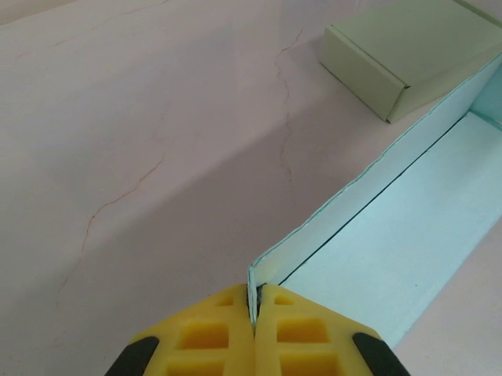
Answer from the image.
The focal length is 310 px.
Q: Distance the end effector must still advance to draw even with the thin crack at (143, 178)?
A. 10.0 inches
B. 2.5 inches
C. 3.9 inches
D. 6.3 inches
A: D
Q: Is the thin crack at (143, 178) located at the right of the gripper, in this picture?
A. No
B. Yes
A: A
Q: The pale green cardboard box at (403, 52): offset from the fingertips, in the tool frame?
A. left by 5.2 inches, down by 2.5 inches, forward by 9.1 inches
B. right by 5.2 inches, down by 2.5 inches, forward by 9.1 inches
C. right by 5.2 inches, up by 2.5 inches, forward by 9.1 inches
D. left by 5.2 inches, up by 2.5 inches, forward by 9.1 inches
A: C
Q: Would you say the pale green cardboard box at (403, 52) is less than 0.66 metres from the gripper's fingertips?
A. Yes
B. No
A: A
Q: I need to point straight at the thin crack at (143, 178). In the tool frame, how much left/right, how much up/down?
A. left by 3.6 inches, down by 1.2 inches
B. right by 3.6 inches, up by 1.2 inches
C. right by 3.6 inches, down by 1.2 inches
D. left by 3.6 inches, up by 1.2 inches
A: A
